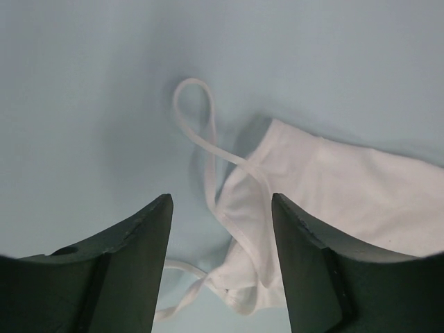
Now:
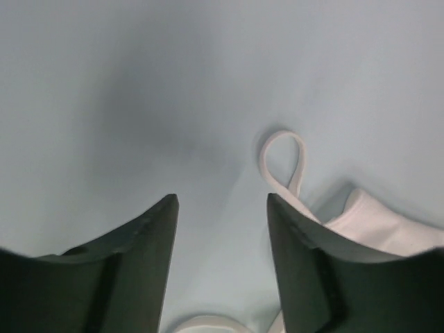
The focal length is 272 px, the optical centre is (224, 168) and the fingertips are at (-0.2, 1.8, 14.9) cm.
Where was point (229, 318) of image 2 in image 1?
[179, 260]
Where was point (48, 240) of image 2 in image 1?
out of view
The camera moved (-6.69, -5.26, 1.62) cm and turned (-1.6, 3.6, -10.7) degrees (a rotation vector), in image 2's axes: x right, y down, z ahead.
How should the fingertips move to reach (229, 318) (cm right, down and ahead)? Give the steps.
Match in image 1: (179, 260)
Lens distortion: small
With the camera's turn undone = (179, 260) rotated by (1.6, -3.6, 10.7) degrees = (146, 241)
Parallax in x = 146 - 229 = -83 px
Pixels from centre = 146 - 224 = -78 px
Depth = (focal length × move right - pixels from centre × move ahead) / parallax = (272 × (-6.69) - (-78) × 1.62) / (-83) = (-1819.68 - (-126.36)) / (-83) = -1693.32 / (-83) = 20.4 cm
Right of the camera = (x - centre x) × depth / focal length = (229 - 224) × 20.4 / 272 = 0.4 cm
Down from the camera = (y - centre y) × depth / focal length = (318 - 168) × 20.4 / 272 = 11.2 cm
Offset = (right, down, depth) - fingertips = (0.4, 11.2, 20.4) - (-0.2, 1.8, 14.9) = (0.6, 9.4, 5.5) cm
Between the fingers? no
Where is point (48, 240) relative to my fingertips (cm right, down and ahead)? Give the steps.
Match in image 1: out of view, so can't triangulate
Depth by eye ≈ 16.4 cm
Right of the camera ≈ -10.8 cm
Down from the camera ≈ 4.4 cm
Offset = (right, down, depth) - fingertips = (-10.8, 4.4, 16.4) - (-0.2, 1.8, 14.9) = (-10.6, 2.6, 1.5) cm
Between the fingers? no
